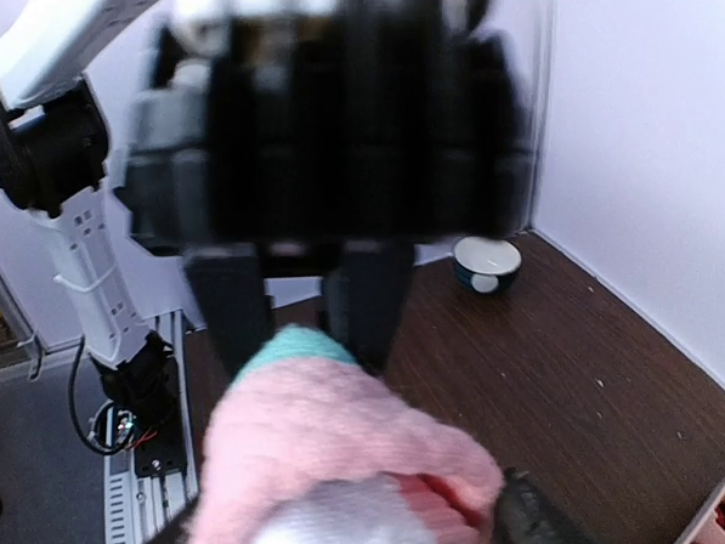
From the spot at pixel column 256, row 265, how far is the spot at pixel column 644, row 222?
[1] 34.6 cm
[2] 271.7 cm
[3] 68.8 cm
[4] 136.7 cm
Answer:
3
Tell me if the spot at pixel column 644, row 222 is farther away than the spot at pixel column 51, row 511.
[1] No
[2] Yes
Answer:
2
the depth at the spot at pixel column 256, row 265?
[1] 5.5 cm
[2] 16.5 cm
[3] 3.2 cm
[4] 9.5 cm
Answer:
4
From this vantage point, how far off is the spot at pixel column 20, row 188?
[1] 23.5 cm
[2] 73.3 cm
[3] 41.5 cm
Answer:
1
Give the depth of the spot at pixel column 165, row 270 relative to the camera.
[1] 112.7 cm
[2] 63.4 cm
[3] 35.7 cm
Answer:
2
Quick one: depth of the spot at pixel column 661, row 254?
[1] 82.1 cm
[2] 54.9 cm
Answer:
2
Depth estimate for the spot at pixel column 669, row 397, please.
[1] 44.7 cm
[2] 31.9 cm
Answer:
1
